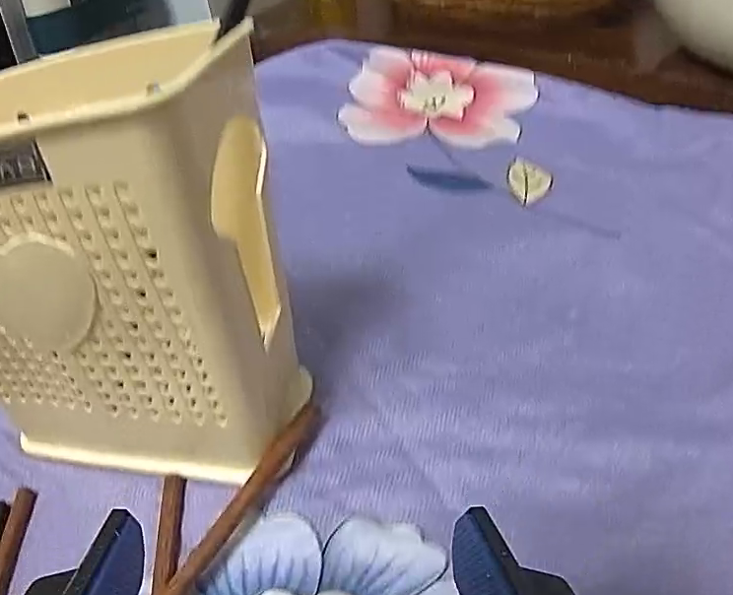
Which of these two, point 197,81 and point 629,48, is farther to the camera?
point 629,48

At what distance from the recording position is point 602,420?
22.6 centimetres

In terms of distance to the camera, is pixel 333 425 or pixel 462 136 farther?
pixel 462 136

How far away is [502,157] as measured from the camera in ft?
1.323

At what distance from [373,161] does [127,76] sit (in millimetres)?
243

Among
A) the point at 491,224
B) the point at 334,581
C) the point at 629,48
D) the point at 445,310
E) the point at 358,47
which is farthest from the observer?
the point at 629,48

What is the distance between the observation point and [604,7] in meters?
0.654

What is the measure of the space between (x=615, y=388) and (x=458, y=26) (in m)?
0.593

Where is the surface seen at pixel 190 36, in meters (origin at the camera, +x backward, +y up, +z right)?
(-0.180, 0.086, -0.055)

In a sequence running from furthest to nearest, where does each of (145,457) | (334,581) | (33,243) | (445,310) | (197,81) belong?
(445,310)
(145,457)
(334,581)
(33,243)
(197,81)

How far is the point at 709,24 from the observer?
19.91 inches

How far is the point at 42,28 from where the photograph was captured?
2.215ft

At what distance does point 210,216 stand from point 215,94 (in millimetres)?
32

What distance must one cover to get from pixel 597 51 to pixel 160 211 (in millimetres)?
607

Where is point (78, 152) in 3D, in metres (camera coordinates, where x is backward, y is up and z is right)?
(-0.134, 0.037, -0.069)

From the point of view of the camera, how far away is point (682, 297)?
27.3cm

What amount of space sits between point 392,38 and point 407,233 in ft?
1.415

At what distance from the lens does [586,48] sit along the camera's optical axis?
0.611 meters

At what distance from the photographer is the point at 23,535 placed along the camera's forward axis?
20.7cm

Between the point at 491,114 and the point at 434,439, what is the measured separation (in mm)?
305

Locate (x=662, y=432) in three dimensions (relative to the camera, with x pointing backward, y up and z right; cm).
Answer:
(-21.6, -5.0, 11.8)

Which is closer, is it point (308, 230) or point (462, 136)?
point (308, 230)

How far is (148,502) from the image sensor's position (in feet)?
0.720
